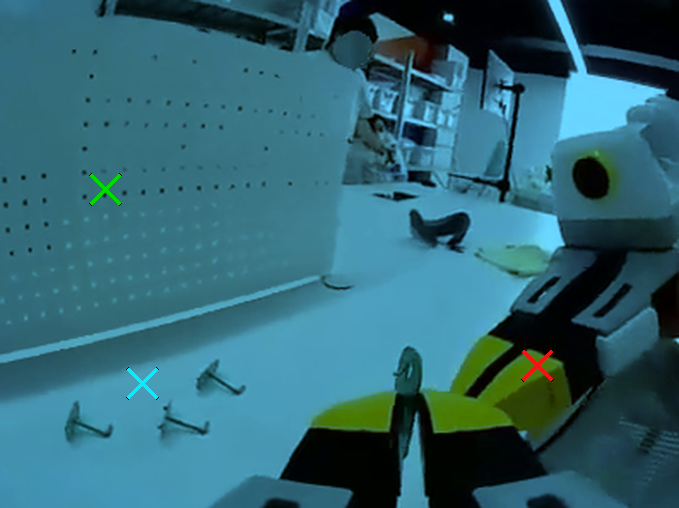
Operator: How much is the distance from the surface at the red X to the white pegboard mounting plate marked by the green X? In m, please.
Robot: 0.429
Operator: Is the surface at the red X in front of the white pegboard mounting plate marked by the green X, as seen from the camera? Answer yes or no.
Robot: yes
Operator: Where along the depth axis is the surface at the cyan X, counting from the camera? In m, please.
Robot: 0.336
